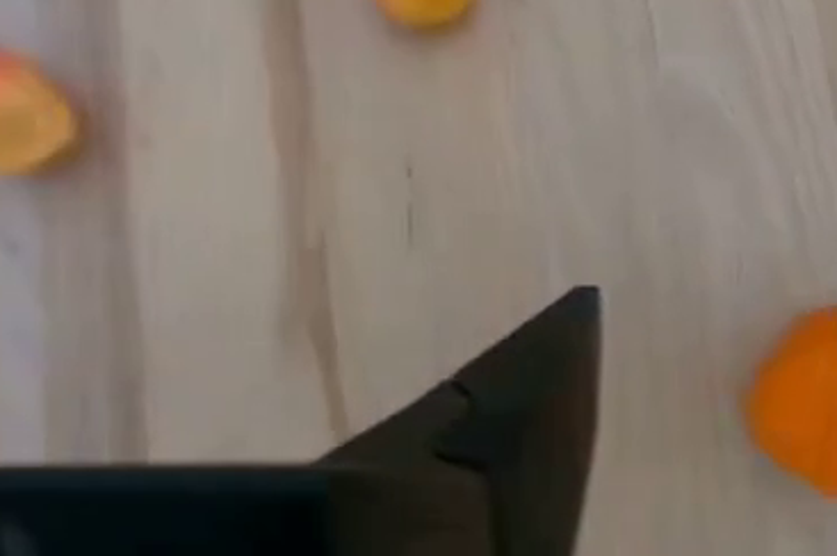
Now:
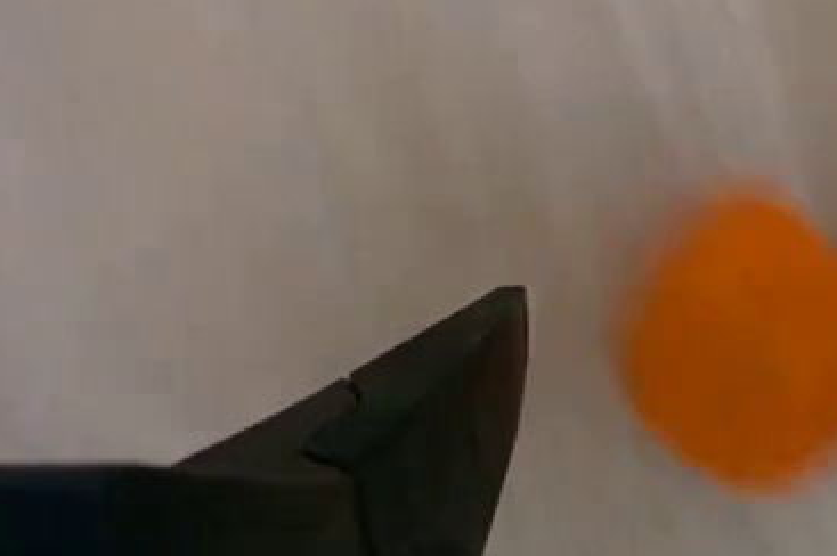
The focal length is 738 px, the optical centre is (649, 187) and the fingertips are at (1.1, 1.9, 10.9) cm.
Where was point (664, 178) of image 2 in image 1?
[780, 294]
